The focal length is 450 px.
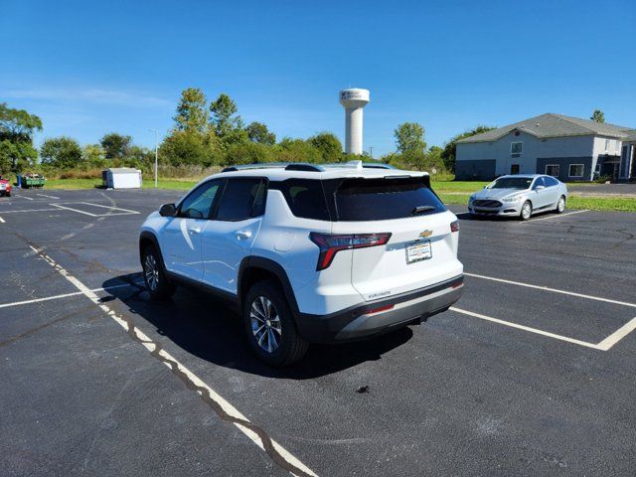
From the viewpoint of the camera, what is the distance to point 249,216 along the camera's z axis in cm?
432

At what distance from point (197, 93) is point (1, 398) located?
251 feet

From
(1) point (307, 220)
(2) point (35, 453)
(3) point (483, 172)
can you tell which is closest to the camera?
(2) point (35, 453)

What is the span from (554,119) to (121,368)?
2537 inches

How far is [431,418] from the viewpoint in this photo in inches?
128

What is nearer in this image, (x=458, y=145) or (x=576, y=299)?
(x=576, y=299)

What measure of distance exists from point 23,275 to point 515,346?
794cm

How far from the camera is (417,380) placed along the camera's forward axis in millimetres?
3859

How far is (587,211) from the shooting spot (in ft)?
59.3

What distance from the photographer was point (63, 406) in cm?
347

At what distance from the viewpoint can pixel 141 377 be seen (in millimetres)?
3951

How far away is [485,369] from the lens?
13.3ft

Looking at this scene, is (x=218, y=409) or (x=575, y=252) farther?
(x=575, y=252)

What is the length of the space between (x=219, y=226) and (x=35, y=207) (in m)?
23.0

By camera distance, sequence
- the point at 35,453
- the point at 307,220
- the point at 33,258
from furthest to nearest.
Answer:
the point at 33,258 > the point at 307,220 > the point at 35,453

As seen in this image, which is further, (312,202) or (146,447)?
(312,202)

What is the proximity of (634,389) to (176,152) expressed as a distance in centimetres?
6118

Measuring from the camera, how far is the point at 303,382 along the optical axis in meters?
3.85

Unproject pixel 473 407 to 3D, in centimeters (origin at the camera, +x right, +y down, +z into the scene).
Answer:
(118, 128, 340)

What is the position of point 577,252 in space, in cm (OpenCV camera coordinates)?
(558, 31, 964)

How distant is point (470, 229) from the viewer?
1343 cm

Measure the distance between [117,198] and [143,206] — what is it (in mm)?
8765

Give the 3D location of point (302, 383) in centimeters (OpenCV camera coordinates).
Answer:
(-13, 124, 383)
